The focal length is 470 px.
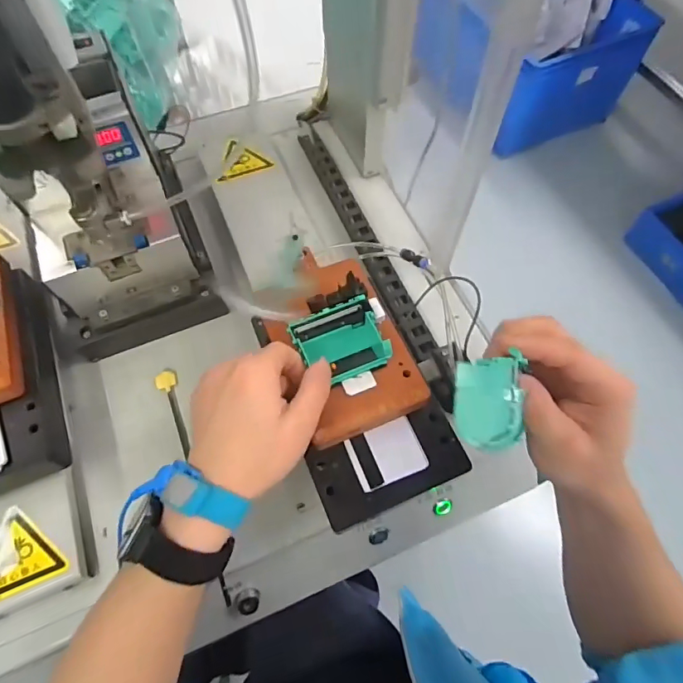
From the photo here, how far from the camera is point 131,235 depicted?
40.9 cm

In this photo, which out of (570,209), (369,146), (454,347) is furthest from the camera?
(570,209)

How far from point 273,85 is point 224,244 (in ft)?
2.155

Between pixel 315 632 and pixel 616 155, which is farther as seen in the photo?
pixel 616 155

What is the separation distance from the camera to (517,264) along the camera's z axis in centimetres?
200.4

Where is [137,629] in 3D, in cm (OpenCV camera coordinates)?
(-12.9, 18.2, 29.4)

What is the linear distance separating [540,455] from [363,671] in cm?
43.2

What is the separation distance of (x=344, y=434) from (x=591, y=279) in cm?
174.8

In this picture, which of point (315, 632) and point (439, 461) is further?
point (315, 632)

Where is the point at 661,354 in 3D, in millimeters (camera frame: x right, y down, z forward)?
(1165, 47, 1698)

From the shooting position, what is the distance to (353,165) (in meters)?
0.599

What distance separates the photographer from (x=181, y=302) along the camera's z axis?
0.467 metres

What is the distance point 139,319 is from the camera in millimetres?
462

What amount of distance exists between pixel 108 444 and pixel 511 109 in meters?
1.775

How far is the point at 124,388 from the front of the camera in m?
0.473

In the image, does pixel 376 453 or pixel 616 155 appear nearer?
pixel 376 453

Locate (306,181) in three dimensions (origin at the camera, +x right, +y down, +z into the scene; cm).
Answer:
(-4.5, -20.3, 59.3)

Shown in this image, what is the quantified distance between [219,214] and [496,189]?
1646mm

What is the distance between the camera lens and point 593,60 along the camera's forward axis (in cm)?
158.4

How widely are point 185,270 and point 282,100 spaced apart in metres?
0.355

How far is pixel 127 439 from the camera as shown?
448 mm

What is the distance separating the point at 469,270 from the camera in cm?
213.6

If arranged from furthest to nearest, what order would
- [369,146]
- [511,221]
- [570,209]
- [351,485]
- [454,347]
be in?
[511,221], [570,209], [369,146], [454,347], [351,485]
